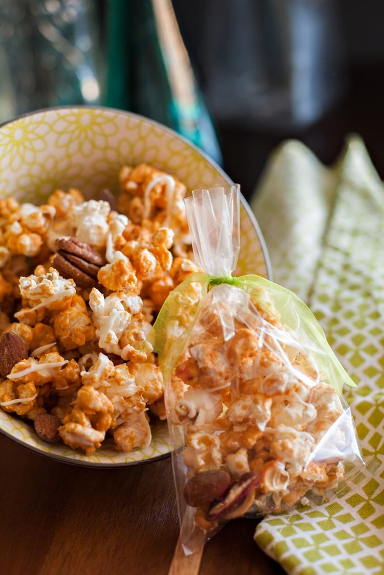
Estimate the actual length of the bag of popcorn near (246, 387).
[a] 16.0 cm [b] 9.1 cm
[a]
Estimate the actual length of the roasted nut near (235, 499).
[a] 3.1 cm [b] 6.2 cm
[a]
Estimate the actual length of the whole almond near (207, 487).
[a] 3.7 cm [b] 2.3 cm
[b]
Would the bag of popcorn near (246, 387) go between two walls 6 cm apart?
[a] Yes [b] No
[b]
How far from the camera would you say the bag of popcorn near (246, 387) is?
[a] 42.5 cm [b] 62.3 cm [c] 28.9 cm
[a]
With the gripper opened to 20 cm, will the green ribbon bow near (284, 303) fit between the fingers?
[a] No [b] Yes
[b]
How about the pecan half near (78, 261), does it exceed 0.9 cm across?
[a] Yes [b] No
[a]
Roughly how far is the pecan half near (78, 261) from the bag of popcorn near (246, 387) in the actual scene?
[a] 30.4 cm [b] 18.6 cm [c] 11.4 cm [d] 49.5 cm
[c]
